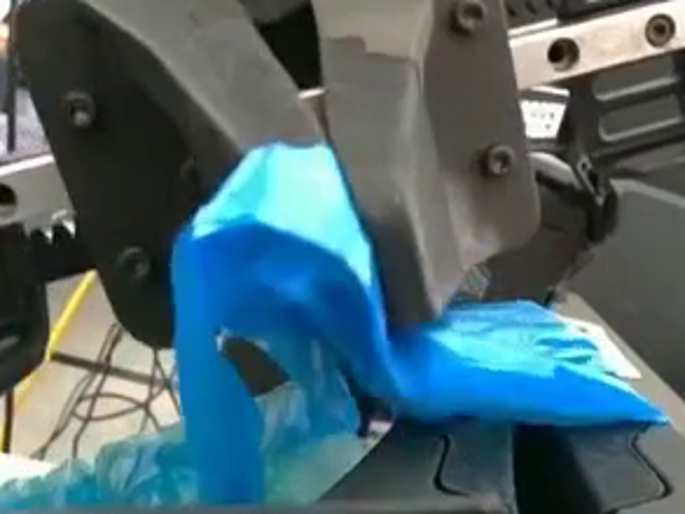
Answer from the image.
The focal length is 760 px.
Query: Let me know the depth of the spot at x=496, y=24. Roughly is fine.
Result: About 0.12 m from the camera.
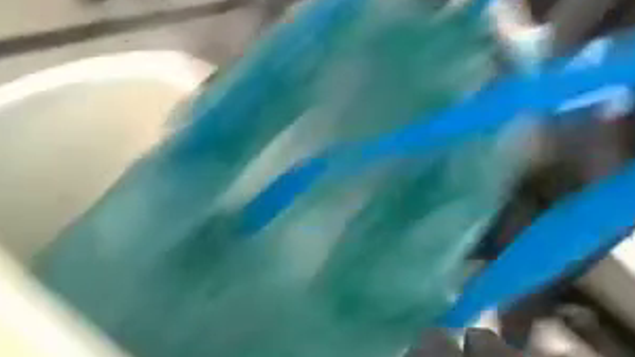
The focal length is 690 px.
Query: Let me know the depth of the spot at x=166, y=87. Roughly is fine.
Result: About 0.35 m from the camera.
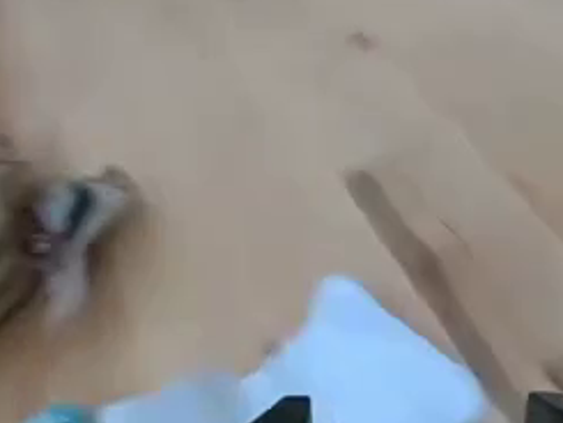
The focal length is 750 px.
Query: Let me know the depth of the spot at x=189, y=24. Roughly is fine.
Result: About 0.37 m from the camera.
